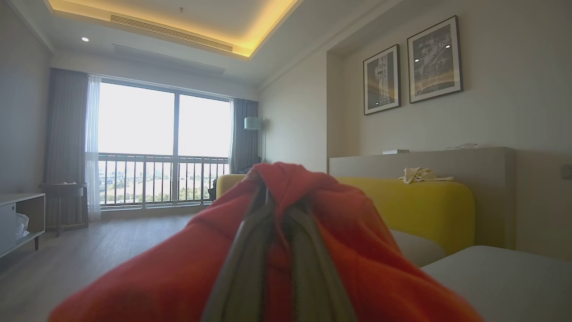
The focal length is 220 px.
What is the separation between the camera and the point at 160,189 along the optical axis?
3349 millimetres

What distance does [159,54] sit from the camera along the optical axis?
3.022 meters

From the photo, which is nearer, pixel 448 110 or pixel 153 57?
pixel 448 110

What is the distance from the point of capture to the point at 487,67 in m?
1.466

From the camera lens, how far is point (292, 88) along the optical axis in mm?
3162

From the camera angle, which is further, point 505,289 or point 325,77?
point 325,77

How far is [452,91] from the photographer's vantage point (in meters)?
1.653

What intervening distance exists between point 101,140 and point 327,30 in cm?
334.9

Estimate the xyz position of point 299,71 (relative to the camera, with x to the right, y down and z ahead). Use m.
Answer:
(0.209, -1.151, 3.021)

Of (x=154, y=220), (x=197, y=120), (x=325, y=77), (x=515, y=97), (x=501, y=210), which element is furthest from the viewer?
(x=197, y=120)

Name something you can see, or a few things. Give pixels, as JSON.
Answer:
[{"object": "clothing", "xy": [340, 251]}]

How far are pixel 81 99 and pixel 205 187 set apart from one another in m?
2.049

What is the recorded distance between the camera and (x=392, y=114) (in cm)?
209.2

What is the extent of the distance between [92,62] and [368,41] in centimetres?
352.4

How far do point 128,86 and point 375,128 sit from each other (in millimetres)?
3524

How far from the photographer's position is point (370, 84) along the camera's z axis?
7.614 ft

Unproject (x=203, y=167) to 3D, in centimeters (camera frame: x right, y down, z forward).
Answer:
(-138.2, 21.9, 372.3)

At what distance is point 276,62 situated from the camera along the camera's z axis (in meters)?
3.255
